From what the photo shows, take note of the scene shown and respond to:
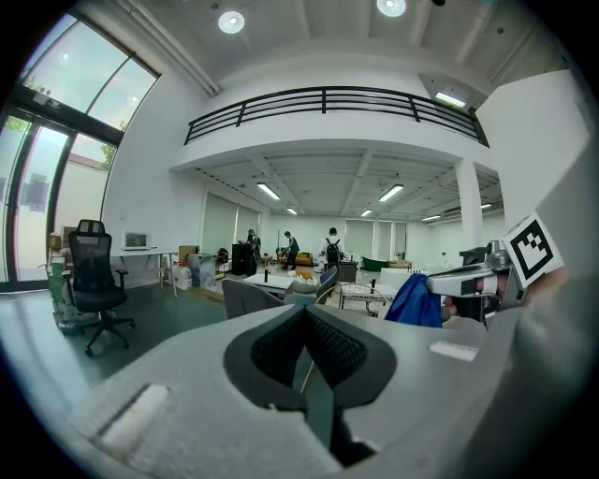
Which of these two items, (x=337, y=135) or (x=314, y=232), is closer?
(x=337, y=135)

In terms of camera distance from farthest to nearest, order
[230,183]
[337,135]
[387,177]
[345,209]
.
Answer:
[345,209] → [230,183] → [387,177] → [337,135]

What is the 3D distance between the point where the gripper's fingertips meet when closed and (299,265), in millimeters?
6132

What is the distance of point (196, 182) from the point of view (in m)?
2.96

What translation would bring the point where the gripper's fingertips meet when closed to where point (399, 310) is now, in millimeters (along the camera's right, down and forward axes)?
(147, 63, 75)

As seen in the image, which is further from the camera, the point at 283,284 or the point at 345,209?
the point at 345,209

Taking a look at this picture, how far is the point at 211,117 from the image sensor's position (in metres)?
2.19

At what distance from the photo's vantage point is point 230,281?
72.6 cm

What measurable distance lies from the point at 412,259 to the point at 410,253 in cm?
30.1

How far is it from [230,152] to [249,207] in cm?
363.2

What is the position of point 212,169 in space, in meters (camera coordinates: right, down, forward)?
(-2.145, -1.630, 2.916)

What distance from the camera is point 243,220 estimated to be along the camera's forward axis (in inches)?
210.78

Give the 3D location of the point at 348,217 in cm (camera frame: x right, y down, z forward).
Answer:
(182.1, -76.6, 534.8)

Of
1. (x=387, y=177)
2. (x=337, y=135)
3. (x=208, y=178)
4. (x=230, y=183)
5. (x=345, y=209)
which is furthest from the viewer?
(x=345, y=209)

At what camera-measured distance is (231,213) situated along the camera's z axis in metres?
4.64

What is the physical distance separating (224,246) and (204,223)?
1.14m

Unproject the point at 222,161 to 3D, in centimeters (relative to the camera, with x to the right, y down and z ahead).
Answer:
(-169.3, -161.7, 258.6)

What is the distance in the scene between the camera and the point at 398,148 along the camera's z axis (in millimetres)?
1486

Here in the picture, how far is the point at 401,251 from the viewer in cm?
493.2

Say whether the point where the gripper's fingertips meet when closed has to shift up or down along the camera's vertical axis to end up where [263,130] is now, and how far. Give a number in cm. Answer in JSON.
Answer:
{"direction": "up", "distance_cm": 159.0}

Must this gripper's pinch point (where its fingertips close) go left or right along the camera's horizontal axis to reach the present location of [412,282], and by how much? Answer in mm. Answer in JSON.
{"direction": "right", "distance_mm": 165}

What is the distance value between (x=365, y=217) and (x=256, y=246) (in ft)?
13.53

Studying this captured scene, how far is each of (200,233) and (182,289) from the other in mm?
1657

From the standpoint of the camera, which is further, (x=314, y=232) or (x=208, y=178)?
(x=314, y=232)

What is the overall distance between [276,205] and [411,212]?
17.383ft

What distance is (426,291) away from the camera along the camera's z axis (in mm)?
159

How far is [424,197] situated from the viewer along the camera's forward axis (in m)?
3.52
